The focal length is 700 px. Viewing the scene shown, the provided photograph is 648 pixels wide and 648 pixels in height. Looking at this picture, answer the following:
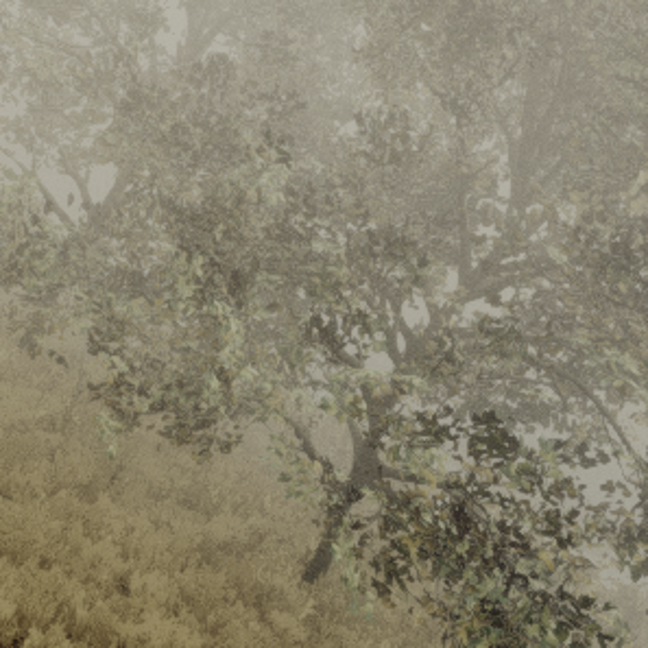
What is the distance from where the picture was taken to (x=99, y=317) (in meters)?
11.0

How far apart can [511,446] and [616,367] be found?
1.93 m

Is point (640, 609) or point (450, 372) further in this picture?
point (640, 609)

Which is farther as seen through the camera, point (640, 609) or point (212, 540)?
point (640, 609)

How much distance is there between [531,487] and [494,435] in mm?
884

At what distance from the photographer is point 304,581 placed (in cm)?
1132

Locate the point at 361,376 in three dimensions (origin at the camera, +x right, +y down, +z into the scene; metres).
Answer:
(0.34, 0.52, 8.41)

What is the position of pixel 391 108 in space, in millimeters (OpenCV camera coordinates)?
(934, -3159, 10023)

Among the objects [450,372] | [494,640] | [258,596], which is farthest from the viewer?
[258,596]

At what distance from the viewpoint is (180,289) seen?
29.7 feet

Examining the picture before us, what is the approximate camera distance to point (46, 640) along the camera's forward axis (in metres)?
6.83

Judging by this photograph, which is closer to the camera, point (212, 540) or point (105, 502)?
point (105, 502)

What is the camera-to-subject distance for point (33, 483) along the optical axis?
9303 millimetres

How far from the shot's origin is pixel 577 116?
36.2 ft

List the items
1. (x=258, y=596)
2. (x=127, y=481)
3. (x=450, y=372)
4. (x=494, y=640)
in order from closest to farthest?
(x=494, y=640) < (x=450, y=372) < (x=258, y=596) < (x=127, y=481)

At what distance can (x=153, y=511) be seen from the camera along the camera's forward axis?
11151 mm

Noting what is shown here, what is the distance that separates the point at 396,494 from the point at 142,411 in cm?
386

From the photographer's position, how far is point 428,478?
8.09m

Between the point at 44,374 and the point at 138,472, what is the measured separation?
105 inches

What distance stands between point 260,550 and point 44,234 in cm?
605

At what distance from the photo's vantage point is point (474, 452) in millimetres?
8493

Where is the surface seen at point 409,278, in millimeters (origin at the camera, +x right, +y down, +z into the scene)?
(1005, -659, 9283)

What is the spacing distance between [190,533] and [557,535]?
465 centimetres
